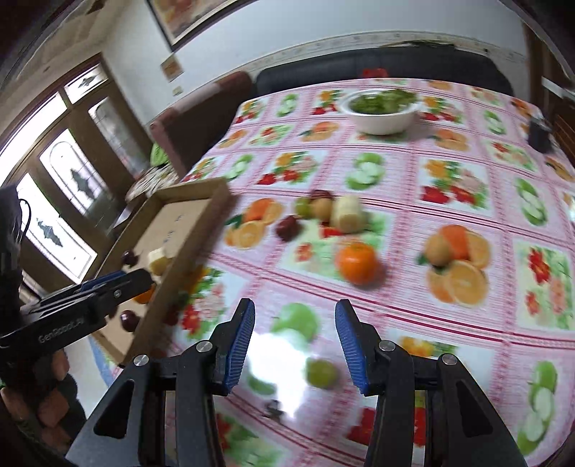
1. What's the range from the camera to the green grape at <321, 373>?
It's 13.5cm away.
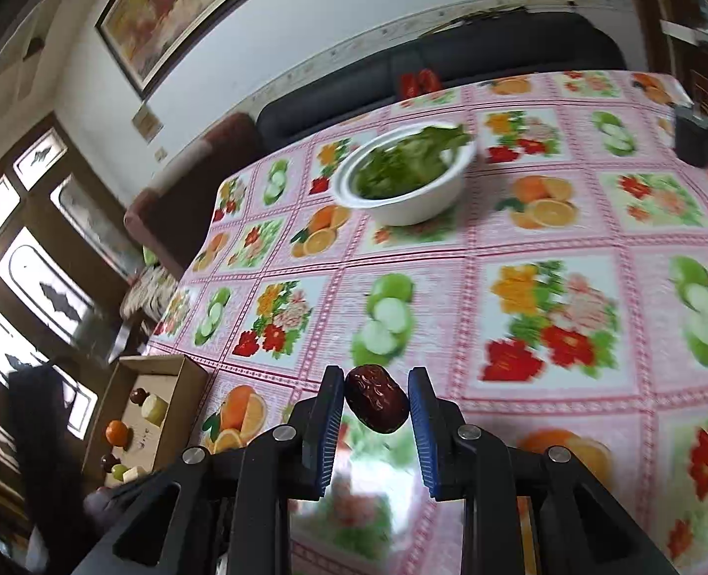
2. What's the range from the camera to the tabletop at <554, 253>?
It's 19.3cm away.
